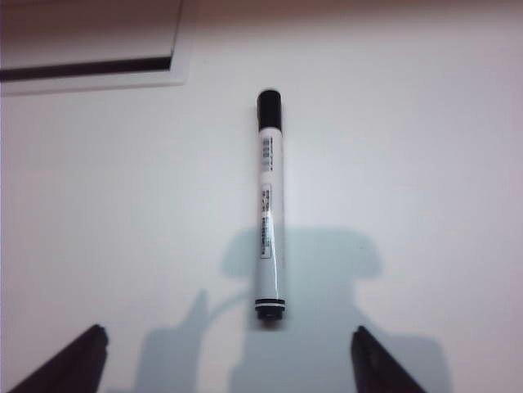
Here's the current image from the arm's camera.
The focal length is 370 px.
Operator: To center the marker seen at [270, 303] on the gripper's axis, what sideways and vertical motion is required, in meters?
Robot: right 0.009m, down 0.063m
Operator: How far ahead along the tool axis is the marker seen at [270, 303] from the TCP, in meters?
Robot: 0.070m
